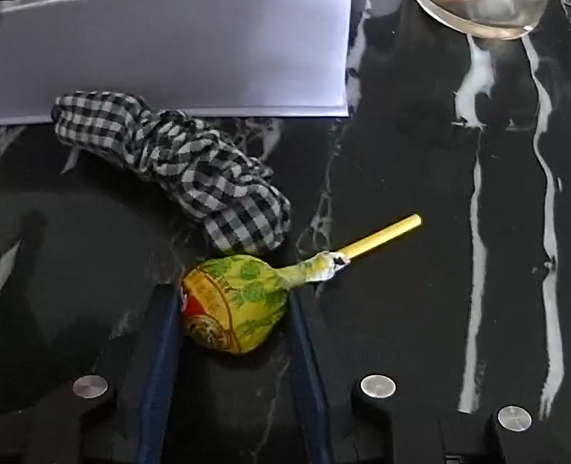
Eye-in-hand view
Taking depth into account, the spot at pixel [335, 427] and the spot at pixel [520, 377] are 7.7cm apart.
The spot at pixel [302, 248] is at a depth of 14.4cm.
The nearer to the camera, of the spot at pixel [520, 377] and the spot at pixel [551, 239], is the spot at pixel [520, 377].
